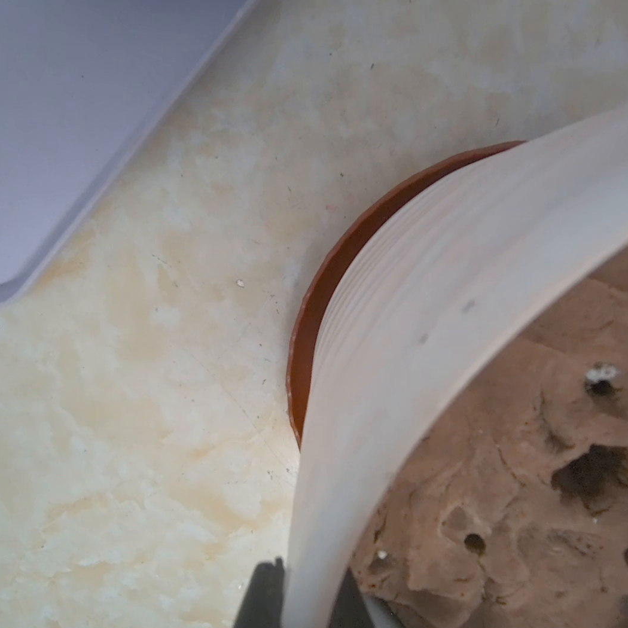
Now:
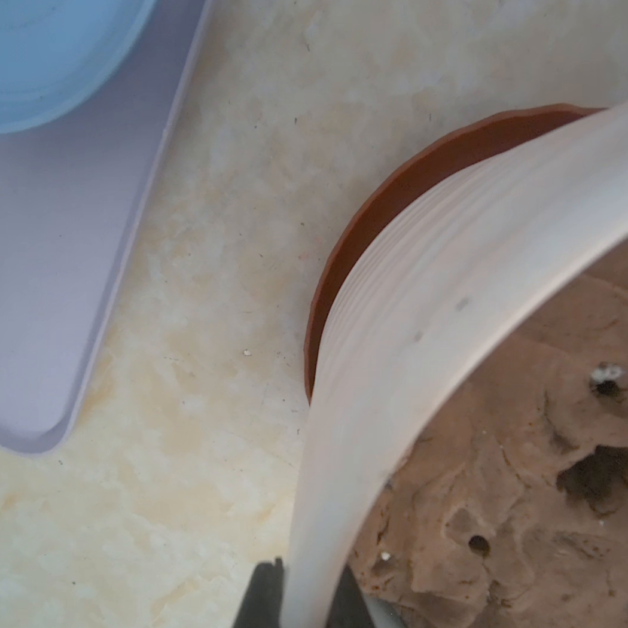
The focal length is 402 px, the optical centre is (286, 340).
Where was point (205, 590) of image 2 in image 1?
[110, 508]
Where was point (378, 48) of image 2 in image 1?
[475, 31]
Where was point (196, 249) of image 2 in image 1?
[226, 155]
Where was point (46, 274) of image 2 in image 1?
[53, 113]
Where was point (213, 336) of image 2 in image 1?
[211, 252]
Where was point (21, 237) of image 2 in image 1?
[38, 59]
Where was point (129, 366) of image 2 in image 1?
[111, 250]
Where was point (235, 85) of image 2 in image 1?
[327, 0]
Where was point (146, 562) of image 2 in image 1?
[56, 461]
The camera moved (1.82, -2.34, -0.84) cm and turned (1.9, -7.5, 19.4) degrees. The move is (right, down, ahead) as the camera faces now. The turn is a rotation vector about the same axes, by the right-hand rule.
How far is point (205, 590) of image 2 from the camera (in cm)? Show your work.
In image 1: (110, 508)
Lens distortion: small, but non-square pixels can throw off triangulation
Depth ≈ 28.7 cm
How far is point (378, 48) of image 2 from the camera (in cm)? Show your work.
In image 1: (475, 31)
Lens distortion: small, but non-square pixels can throw off triangulation
Depth ≈ 18.0 cm
